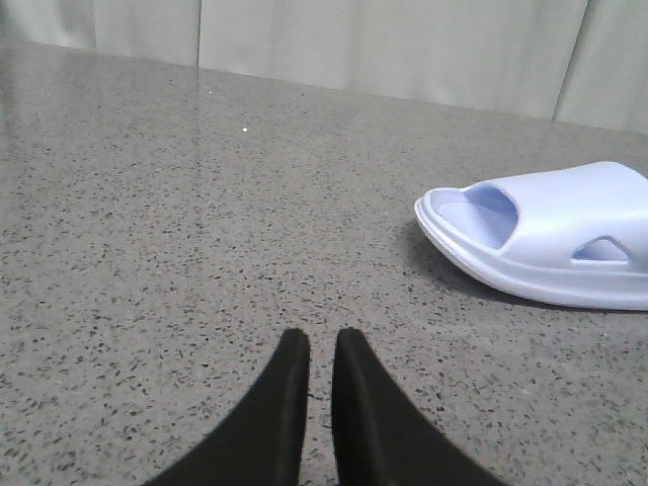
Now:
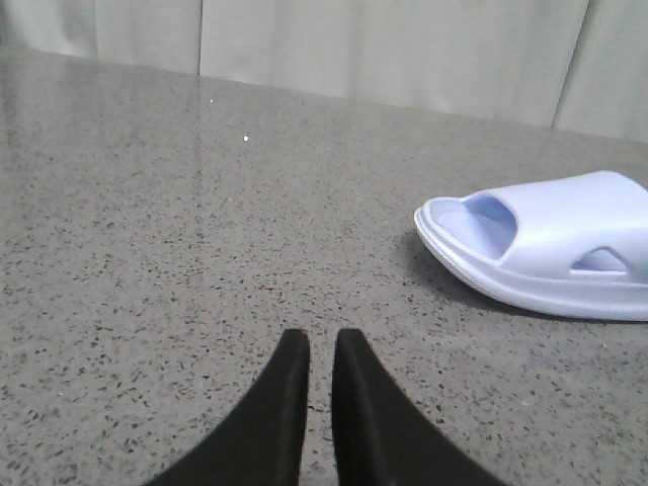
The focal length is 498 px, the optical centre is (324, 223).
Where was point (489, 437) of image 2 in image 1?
[489, 425]
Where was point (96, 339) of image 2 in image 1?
[95, 328]
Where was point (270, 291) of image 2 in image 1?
[270, 280]
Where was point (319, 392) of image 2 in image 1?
[319, 380]
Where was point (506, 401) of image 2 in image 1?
[507, 389]
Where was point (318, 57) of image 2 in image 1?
[318, 48]
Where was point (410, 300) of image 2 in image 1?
[410, 289]
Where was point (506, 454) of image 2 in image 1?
[506, 441]
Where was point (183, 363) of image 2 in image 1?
[182, 352]
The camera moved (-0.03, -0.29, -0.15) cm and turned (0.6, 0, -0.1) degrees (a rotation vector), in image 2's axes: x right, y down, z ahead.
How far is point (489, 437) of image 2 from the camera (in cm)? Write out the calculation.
Same point in image 1: (489, 425)
Lens distortion: small
Corrected for the turn = (489, 425) rotated by (-0.6, 0, 0.1) degrees = (489, 431)
Shift in y = 431 - 437 = -6 px, too small to triangulate
Estimated depth ~ 19.3 cm
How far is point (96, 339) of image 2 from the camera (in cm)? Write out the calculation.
Same point in image 1: (95, 328)
Lens distortion: small
Corrected for the turn = (95, 328) rotated by (-0.6, 0, 0.1) degrees = (94, 333)
Shift in y = 333 - 339 = -6 px, too small to triangulate
Estimated depth ~ 20.8 cm
